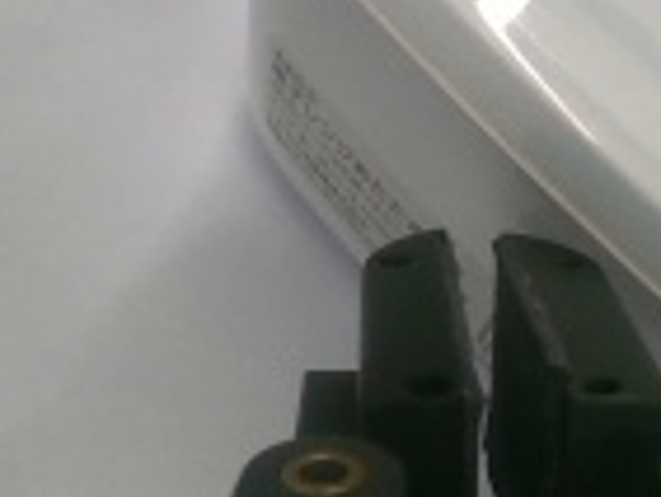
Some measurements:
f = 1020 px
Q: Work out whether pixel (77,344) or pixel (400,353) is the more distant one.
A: pixel (77,344)
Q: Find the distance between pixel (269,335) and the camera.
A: approx. 144 millimetres
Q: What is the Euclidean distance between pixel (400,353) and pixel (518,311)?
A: approx. 14 millimetres
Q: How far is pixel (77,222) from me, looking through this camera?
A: approx. 148 millimetres
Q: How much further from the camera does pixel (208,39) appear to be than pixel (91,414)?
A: approx. 31 millimetres
